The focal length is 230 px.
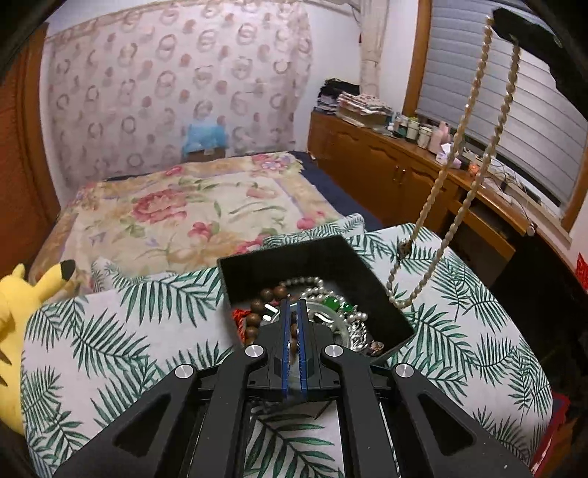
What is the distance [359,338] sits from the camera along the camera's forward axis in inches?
7.45

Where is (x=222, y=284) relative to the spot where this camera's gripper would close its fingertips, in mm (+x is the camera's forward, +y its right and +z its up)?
(36, -54, 9)

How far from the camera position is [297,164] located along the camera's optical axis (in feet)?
4.080

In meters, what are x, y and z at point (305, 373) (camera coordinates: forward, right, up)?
(0.072, 0.004, -0.043)

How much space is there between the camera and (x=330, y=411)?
0.152 meters

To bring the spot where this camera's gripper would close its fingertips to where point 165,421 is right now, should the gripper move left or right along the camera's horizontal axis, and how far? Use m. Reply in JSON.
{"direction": "left", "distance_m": 0.036}

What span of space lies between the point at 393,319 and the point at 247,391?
15.1cm

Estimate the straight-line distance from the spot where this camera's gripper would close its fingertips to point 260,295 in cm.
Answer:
8.1

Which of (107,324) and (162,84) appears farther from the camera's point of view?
(162,84)

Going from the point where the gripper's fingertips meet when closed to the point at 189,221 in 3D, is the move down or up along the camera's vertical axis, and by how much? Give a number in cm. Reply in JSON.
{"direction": "up", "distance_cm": 13.9}

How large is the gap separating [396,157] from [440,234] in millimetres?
534

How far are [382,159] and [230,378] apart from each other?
5.010ft

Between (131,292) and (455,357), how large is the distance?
379mm

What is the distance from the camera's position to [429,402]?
0.050 m

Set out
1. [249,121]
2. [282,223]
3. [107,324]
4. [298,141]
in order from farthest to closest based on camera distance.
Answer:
[298,141], [249,121], [282,223], [107,324]

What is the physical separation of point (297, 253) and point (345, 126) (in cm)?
168.2

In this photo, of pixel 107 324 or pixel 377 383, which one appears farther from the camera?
pixel 107 324

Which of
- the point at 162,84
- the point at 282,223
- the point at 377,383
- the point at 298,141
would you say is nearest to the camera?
the point at 377,383

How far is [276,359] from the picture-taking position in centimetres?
7.7

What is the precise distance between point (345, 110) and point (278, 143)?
2.241ft

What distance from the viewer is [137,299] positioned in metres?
0.201

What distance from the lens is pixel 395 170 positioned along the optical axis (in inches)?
48.97

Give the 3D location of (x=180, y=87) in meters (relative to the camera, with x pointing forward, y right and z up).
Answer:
(1.240, -0.876, 1.255)

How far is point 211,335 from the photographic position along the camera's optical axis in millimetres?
191

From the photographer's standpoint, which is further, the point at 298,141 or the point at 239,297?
the point at 298,141

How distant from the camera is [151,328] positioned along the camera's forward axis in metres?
0.182

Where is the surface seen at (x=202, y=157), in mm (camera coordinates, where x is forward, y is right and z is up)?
(1501, -689, 694)
